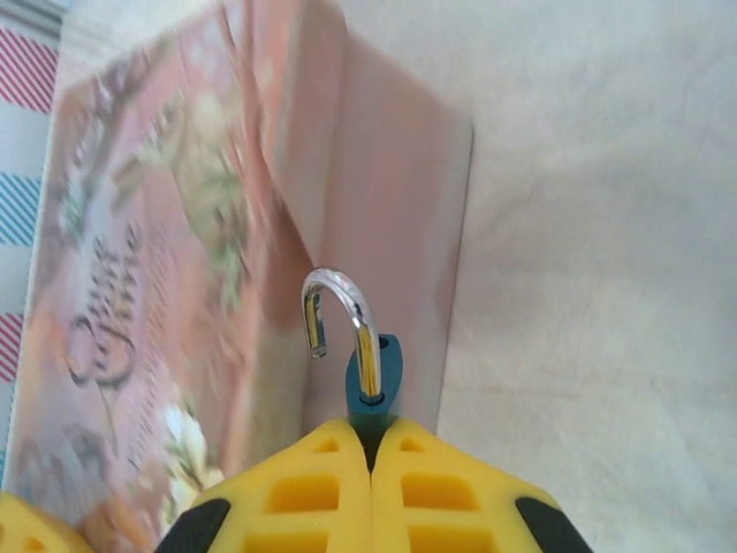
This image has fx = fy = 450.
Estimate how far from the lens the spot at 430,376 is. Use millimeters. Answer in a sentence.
The image puts the spot at 430,376 at a depth of 157 mm.

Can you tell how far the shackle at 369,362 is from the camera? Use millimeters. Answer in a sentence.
The distance from the camera to the shackle at 369,362 is 88 mm.

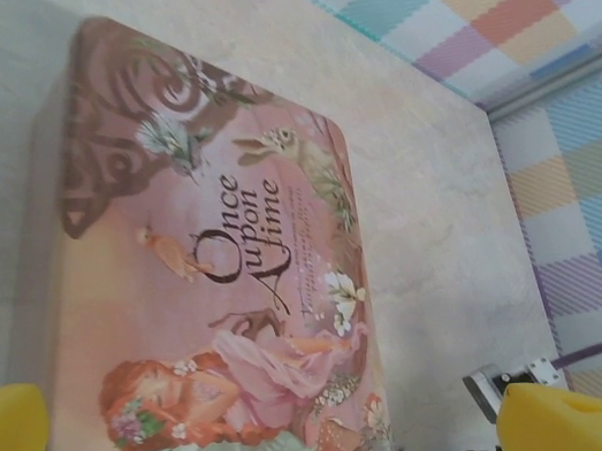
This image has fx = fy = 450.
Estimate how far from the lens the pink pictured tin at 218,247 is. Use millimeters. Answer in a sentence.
The image puts the pink pictured tin at 218,247 at a depth of 208 mm.

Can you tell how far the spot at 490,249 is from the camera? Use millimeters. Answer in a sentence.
The distance from the camera to the spot at 490,249 is 651 mm.

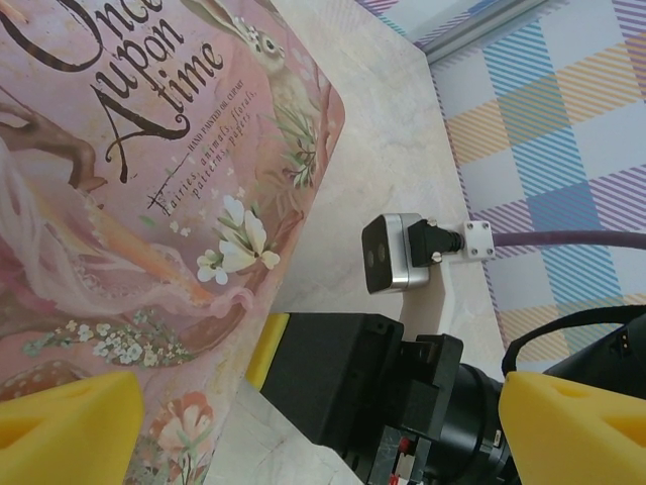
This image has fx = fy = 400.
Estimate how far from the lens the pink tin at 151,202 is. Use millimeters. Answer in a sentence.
The image puts the pink tin at 151,202 at a depth of 124 mm.

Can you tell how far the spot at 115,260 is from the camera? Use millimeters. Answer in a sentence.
The distance from the camera to the spot at 115,260 is 111 mm.

